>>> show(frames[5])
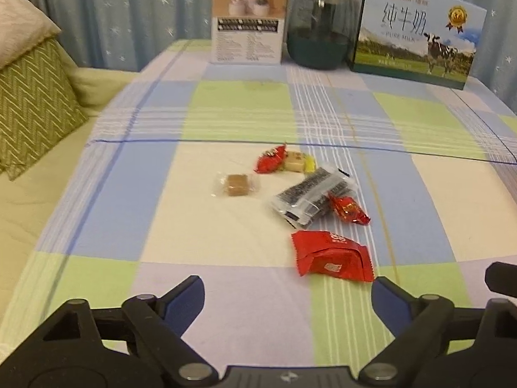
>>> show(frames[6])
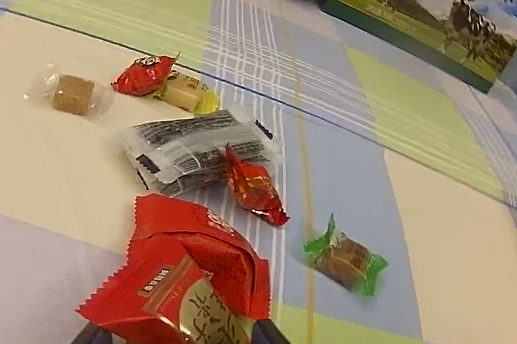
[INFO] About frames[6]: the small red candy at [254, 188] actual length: 4.0 cm
